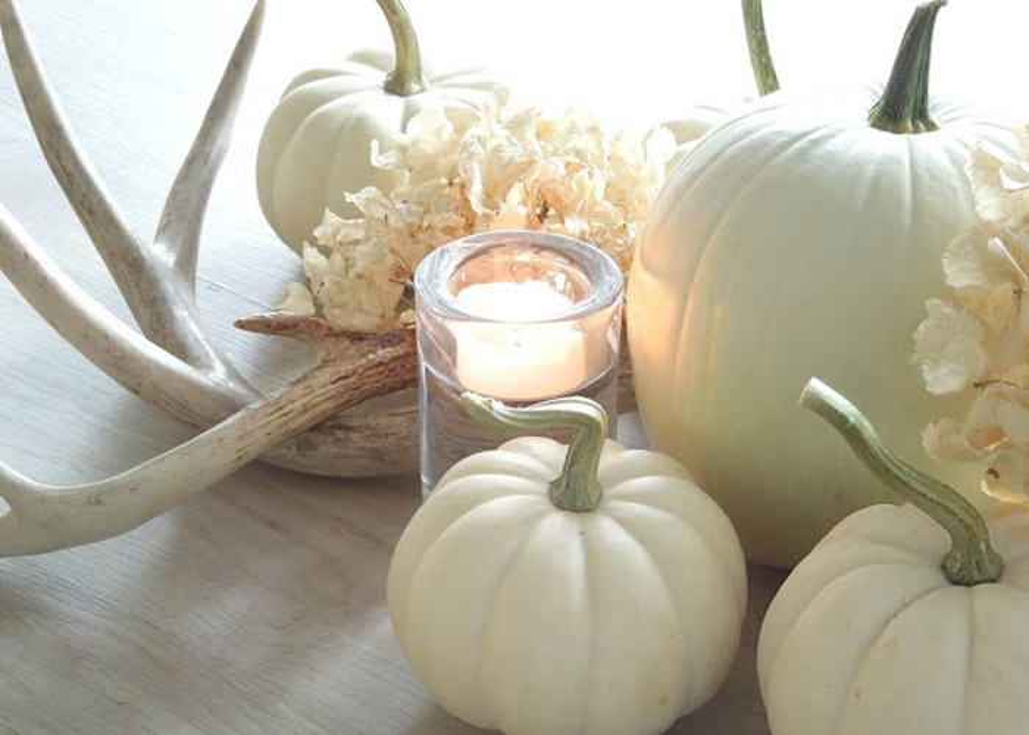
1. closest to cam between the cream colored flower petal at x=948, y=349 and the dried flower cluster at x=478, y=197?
Going with the cream colored flower petal.
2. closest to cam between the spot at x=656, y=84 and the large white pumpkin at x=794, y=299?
Going with the large white pumpkin at x=794, y=299.
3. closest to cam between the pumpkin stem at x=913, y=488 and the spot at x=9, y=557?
Going with the pumpkin stem at x=913, y=488.
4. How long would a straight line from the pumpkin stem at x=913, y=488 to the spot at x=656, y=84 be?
Just about 49.6 cm.
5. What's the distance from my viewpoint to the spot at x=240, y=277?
About 93.2 cm from the camera.
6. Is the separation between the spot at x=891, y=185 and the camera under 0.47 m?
No.
